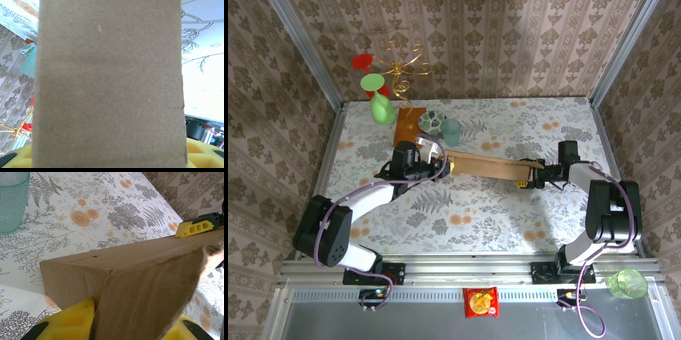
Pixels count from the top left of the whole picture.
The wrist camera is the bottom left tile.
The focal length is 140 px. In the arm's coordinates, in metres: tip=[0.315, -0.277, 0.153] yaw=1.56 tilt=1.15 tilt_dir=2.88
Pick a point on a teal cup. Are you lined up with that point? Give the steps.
Teal cup: at (10, 200)
Spot straight below the gripper: (115, 305)
Gap right in the image ≈ -0.109 m
Gap up in the image ≈ 0.119 m
Image right, in the arm's axes = (cos(yaw), sin(yaw)) = (cos(1.56), sin(1.56)) = (0.011, 1.000)
Image up, in the arm's axes = (-sin(yaw), cos(yaw)) = (-1.000, 0.011)
Move = gap right × image right + gap up × image up = -0.109 × (0.011, 1.000) + 0.119 × (-1.000, 0.011) = (-0.120, -0.108) m
Target = tip + move = (0.315, -0.277) + (-0.120, -0.108) = (0.195, -0.385) m
Length of the move = √((-0.120)² + (-0.108)²) = 0.161 m
Lined up (within 0.02 m)? 0.161 ≥ 0.02, so no
